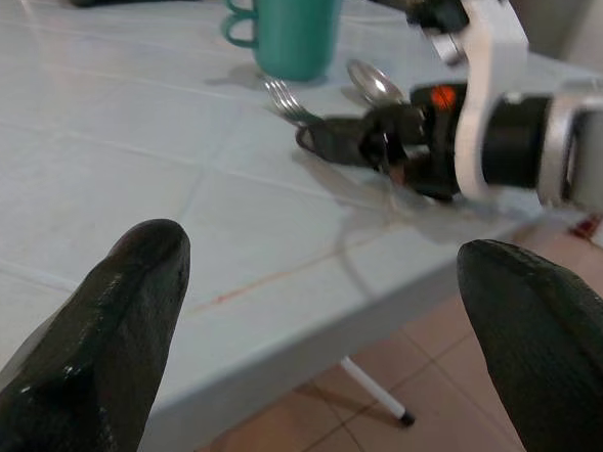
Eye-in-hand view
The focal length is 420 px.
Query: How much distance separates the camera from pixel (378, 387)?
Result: ~915 mm.
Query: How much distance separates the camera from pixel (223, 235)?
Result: ~205 mm.
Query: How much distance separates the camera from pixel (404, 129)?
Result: ~221 mm.
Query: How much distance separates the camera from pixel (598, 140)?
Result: ~171 mm.
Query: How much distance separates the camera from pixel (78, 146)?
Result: ~262 mm.
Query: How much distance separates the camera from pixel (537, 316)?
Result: ~70 mm.
